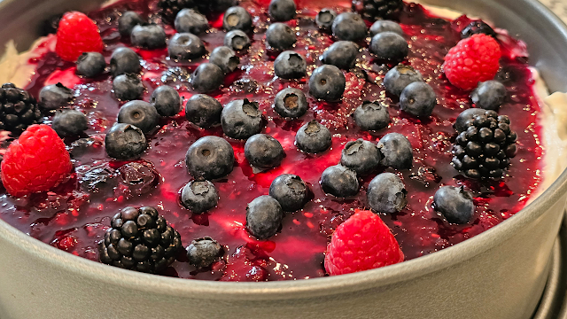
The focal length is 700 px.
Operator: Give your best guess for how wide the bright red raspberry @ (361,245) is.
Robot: 2.1 cm
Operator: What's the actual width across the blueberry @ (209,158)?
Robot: 1.5 cm
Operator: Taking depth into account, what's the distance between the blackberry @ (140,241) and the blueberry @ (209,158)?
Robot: 5.0 cm
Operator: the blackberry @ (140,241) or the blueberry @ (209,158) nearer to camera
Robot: The blackberry
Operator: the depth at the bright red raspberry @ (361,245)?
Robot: 20.9 cm
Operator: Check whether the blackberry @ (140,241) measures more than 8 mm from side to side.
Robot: Yes
